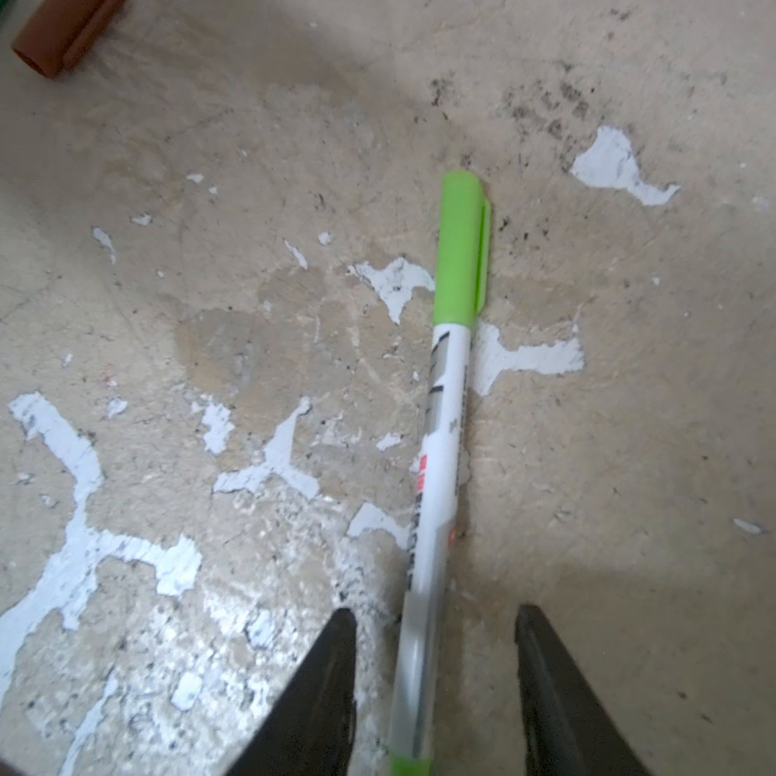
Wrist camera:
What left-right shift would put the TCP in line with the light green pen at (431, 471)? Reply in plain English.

I need to move sideways to line up with the light green pen at (431, 471), and the move is 0.001 m right.

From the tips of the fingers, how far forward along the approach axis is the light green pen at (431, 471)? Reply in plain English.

The approach depth from the fingertips to the light green pen at (431, 471) is about 0.024 m.

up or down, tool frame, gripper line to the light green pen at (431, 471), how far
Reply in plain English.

In the eye-in-hand camera, the up/down gap between the gripper's aim and the light green pen at (431, 471) is 0.022 m up.

